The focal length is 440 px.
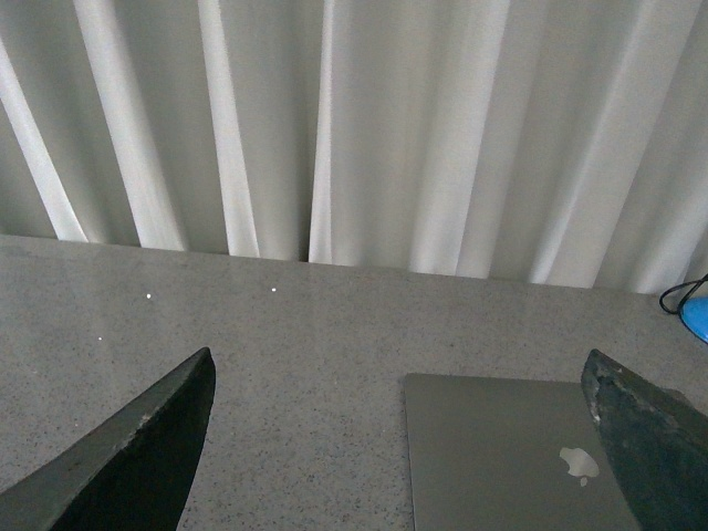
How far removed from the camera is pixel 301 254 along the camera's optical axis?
697 mm

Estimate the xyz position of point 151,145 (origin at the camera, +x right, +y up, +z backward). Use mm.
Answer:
(-275, 174, -598)

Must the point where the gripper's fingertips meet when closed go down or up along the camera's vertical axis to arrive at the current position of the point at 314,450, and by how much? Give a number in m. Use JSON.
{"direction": "down", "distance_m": 0.141}

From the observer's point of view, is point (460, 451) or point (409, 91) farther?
point (409, 91)

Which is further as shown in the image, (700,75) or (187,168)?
(187,168)

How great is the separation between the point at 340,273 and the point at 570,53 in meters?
0.405

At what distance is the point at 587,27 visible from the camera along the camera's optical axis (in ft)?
1.606

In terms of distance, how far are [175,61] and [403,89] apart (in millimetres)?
293

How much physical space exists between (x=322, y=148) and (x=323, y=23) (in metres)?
0.142

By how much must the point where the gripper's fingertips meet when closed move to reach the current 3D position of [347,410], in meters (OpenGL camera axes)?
(-0.014, -0.117, -0.341)

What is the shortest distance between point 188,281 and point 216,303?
73mm

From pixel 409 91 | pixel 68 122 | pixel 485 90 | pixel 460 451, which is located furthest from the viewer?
pixel 68 122

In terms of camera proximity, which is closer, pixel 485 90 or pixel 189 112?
pixel 485 90

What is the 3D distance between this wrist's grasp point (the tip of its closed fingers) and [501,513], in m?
0.324

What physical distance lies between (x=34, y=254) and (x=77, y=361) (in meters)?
0.294

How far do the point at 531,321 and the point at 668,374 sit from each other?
16.1 cm

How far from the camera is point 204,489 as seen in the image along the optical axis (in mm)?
365

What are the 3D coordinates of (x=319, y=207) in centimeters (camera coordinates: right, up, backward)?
(-4.7, 9.2, -62.2)

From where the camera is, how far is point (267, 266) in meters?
0.676

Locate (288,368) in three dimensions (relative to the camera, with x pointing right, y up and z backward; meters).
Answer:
(-0.072, -0.107, -0.491)

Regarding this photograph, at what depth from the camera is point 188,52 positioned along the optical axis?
21.59 inches

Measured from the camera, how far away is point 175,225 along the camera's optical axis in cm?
67.3

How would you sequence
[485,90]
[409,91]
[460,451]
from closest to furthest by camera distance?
1. [460,451]
2. [485,90]
3. [409,91]

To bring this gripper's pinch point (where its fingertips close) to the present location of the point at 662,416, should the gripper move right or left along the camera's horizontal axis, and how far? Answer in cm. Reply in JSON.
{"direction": "right", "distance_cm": 4.5}

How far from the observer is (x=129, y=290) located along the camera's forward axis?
1.988 feet

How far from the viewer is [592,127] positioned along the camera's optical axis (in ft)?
1.761

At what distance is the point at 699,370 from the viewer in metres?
0.520
